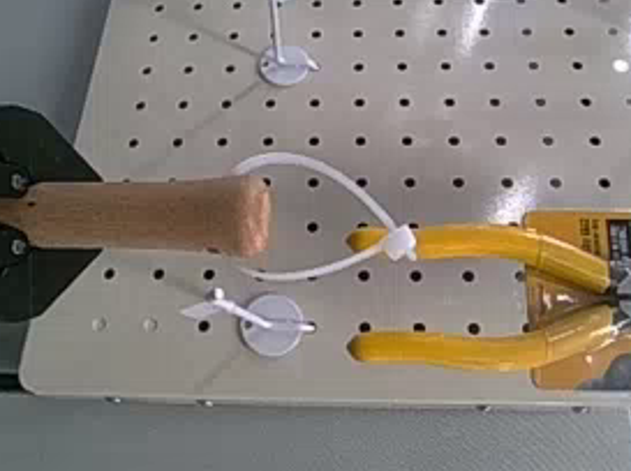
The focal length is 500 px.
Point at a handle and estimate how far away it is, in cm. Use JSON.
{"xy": [523, 352], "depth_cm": 17.9}
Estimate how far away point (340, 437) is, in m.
0.278
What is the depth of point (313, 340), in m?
0.266
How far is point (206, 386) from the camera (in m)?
0.259
